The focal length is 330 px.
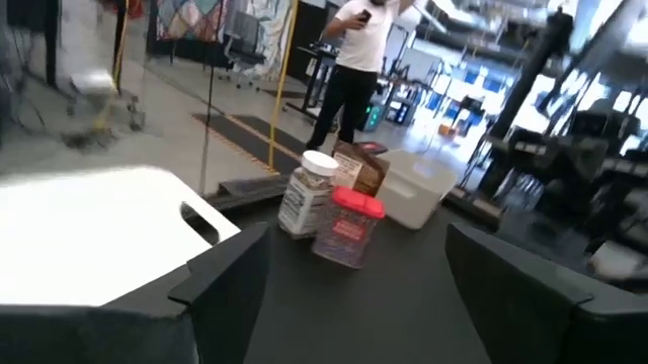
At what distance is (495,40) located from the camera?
4.080 m

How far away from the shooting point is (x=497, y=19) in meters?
4.043

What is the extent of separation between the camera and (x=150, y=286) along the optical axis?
6.5 cm

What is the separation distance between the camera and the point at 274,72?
16.010 ft

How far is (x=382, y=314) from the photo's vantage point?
0.348 meters

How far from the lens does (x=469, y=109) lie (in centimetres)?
410.3

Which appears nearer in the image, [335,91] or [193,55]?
[335,91]

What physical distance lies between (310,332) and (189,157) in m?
2.439

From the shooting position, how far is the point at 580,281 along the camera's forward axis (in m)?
0.067

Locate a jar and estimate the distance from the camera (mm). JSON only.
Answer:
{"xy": [308, 192], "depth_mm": 392}

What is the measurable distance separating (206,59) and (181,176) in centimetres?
317.2

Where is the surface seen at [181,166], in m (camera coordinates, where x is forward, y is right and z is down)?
(2.298, -1.018, -0.134)

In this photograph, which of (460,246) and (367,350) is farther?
(367,350)

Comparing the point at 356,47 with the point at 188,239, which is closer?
the point at 188,239

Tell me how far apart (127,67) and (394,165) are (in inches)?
144.37

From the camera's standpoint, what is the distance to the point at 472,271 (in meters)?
0.091

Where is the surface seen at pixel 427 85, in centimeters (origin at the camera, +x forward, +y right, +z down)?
(429.4, 132.5, -131.3)

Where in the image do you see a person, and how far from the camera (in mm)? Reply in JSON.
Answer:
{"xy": [348, 61], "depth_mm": 2250}

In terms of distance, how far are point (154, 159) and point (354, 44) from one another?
1.577 m
